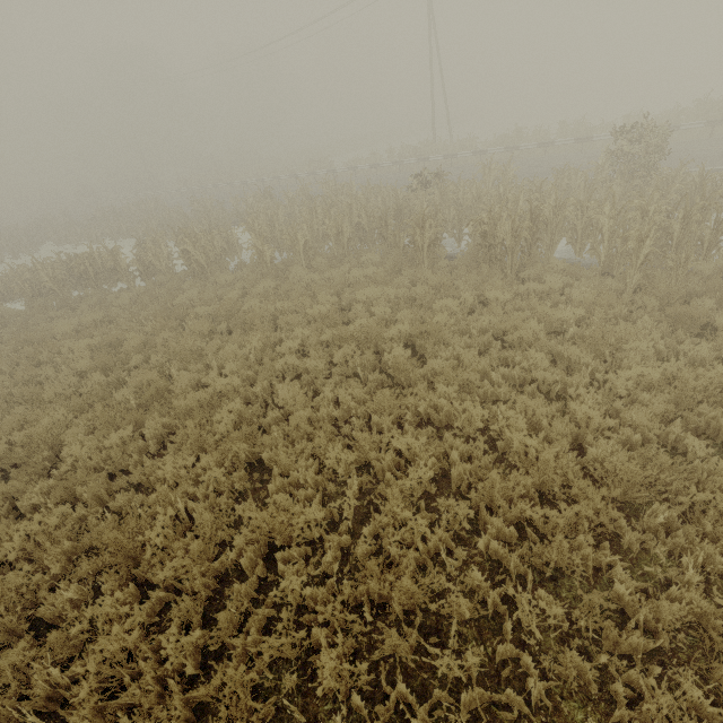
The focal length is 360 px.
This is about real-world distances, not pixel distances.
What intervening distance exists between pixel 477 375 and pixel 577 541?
2994 millimetres

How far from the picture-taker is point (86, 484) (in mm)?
6207

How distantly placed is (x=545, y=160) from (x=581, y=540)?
23.2m

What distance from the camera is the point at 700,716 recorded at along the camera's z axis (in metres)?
3.00

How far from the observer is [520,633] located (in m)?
3.67

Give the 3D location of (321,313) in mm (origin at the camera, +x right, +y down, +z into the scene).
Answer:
(-1087, -1301, 9797)

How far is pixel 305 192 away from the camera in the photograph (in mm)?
19234

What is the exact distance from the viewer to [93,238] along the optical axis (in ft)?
85.1

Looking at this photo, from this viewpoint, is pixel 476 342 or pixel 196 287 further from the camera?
pixel 196 287

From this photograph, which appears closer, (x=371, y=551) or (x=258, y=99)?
(x=371, y=551)

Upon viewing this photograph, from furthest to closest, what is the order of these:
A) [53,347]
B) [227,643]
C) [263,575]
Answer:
[53,347], [263,575], [227,643]

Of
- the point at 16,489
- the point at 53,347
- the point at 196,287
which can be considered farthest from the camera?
the point at 196,287

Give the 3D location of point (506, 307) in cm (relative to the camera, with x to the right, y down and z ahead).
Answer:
(339, -125, 845)

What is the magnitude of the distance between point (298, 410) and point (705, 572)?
5.48 metres

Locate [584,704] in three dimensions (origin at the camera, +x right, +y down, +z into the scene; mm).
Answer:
(1965, 3019, 3184)

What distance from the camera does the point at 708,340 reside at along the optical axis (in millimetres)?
6695

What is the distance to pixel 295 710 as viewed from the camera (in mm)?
3357

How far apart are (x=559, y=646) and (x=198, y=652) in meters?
3.76

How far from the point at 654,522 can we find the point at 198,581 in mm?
5314

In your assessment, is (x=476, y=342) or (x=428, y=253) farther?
(x=428, y=253)

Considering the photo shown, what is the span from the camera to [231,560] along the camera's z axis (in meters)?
4.74

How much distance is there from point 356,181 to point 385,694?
2846cm
